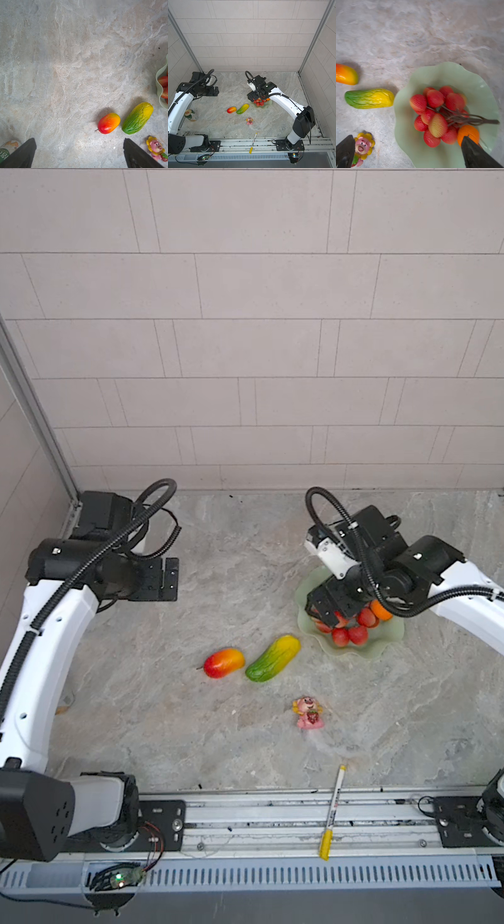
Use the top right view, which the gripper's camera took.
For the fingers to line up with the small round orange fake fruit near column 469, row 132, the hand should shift 13 centimetres to the right.
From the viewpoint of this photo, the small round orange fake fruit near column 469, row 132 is 22 centimetres away.
